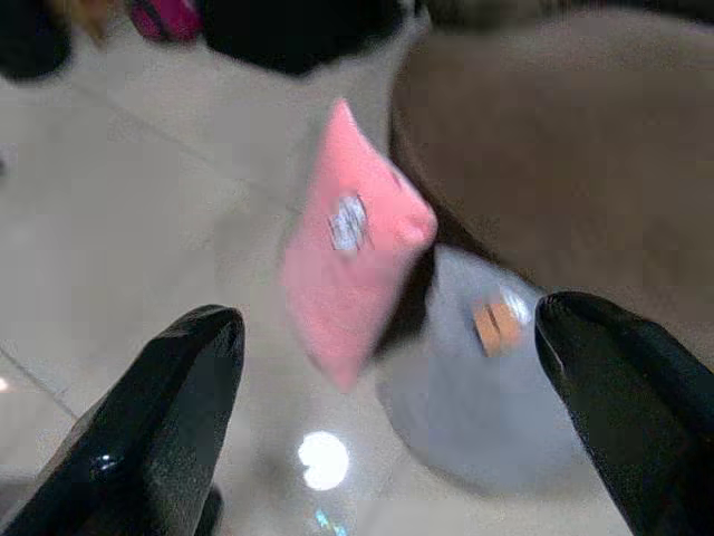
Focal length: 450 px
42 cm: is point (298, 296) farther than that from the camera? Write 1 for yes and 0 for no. 1
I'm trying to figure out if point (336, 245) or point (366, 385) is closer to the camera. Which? point (336, 245)
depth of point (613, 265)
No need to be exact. 50 cm
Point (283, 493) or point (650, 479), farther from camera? point (283, 493)
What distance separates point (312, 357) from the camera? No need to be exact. 86 cm
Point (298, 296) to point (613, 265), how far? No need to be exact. 51 cm
